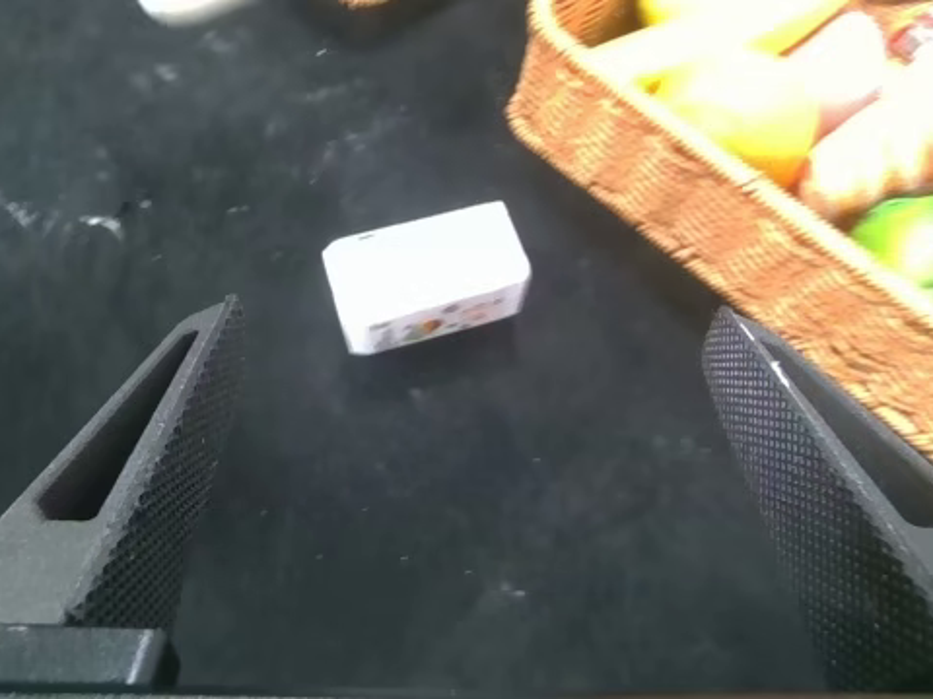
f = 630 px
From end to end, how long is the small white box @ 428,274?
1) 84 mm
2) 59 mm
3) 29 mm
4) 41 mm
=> 1) 84 mm
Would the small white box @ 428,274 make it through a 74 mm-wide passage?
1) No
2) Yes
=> 2) Yes
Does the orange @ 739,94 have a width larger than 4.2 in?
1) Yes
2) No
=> 2) No
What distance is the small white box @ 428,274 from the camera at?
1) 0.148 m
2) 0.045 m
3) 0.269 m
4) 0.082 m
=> 3) 0.269 m
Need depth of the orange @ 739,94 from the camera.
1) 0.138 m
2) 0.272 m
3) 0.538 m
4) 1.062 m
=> 2) 0.272 m
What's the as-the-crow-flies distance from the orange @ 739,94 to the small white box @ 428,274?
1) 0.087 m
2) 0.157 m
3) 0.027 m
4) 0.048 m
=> 2) 0.157 m
